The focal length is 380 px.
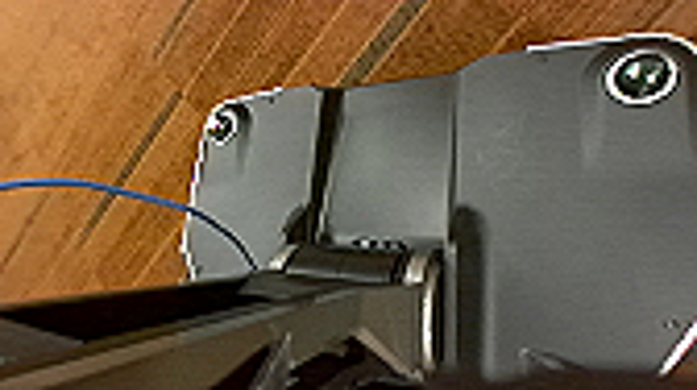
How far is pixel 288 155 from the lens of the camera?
54.1cm

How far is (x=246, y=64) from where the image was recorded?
0.95 metres

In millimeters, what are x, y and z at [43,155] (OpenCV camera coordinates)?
(-1052, -137, 1295)

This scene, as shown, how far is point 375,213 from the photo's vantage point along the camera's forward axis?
484 mm

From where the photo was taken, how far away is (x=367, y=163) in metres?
0.50

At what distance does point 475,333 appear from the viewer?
0.37m

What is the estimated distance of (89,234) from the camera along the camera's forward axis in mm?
1244

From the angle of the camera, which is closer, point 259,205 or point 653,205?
point 653,205

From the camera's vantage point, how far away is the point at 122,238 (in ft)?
3.88

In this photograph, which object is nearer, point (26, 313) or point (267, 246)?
point (26, 313)

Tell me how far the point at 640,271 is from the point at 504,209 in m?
0.13

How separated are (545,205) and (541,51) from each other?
17.1 cm

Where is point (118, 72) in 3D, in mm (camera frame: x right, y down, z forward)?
(-687, -368, 1122)

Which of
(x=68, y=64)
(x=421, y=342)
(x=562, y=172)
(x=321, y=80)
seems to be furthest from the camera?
(x=68, y=64)

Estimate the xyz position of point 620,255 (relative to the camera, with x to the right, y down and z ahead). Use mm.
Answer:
(256, 57, 351)

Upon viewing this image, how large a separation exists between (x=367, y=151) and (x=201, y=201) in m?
0.28

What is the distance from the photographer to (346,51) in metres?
0.83

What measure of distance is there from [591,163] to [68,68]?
4.852 ft

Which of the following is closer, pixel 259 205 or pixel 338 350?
pixel 338 350

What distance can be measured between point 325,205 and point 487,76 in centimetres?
25.8

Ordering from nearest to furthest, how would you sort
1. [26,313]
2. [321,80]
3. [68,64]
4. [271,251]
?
[26,313] → [271,251] → [321,80] → [68,64]

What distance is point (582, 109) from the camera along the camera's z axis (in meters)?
0.38

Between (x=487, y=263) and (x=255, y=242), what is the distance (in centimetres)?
32.0
